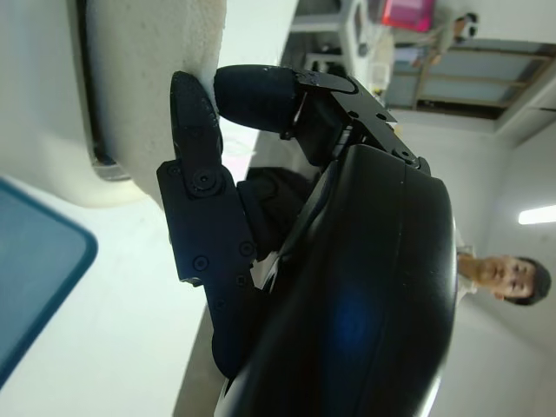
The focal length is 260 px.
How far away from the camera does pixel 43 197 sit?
27.8cm

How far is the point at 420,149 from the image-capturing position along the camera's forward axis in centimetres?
433.8

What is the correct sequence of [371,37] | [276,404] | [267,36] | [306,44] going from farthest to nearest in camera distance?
[306,44], [371,37], [267,36], [276,404]

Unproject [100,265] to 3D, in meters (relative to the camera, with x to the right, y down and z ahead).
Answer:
(-0.231, 0.084, 0.357)

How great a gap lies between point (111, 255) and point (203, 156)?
0.364 meters

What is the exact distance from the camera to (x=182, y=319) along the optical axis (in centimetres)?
55.3

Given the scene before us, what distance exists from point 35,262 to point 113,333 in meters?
0.181

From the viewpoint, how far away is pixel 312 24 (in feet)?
3.461

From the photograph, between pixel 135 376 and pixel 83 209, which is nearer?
pixel 83 209

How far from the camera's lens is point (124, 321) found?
419 millimetres

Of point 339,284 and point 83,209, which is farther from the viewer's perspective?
point 83,209

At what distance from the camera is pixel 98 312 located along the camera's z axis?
373 mm

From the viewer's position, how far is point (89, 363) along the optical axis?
383mm

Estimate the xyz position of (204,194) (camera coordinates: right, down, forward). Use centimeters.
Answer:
(-1.8, -0.3, 7.5)

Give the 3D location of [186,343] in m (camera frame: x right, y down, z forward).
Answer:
(-0.187, 0.317, 0.591)

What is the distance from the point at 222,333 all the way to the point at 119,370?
50.6 cm

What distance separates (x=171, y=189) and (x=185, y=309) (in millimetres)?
550

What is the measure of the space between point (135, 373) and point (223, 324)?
54.2 centimetres

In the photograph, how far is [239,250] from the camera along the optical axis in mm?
73

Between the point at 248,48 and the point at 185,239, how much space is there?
0.542 metres

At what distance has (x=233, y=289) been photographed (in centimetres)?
7.0

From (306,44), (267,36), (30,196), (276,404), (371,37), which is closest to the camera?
(276,404)

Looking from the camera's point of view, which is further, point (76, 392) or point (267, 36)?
point (267, 36)
